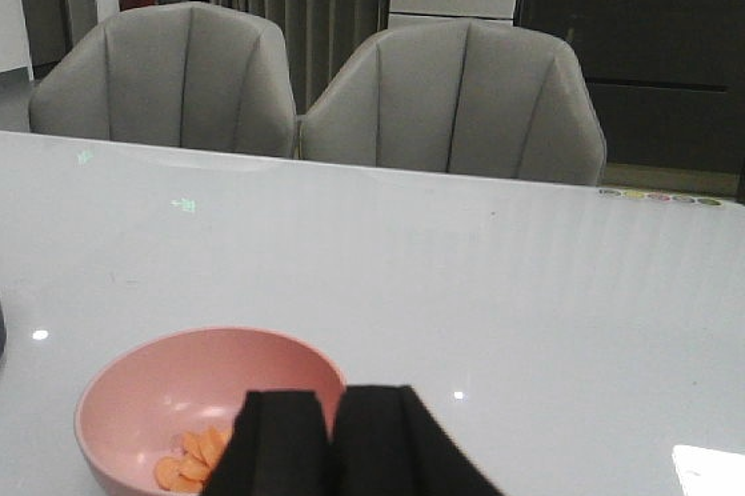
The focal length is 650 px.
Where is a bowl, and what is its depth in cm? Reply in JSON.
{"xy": [180, 382], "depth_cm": 40.2}
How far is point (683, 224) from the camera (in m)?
0.723
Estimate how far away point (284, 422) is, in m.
0.098
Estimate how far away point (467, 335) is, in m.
0.505
